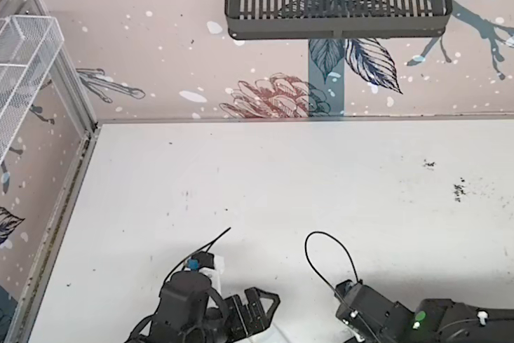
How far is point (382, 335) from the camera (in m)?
0.670
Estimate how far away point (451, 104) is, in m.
1.272
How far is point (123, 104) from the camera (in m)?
1.262
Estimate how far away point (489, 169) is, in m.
1.153
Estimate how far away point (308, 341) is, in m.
0.895
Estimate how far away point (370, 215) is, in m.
1.070
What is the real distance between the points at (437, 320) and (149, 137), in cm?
86.2
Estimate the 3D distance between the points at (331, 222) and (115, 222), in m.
0.456
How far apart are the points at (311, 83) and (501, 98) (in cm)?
46.6
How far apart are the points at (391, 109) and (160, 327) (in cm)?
80.5
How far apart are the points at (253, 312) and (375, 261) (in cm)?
31.3
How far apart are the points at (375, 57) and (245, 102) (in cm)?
33.8
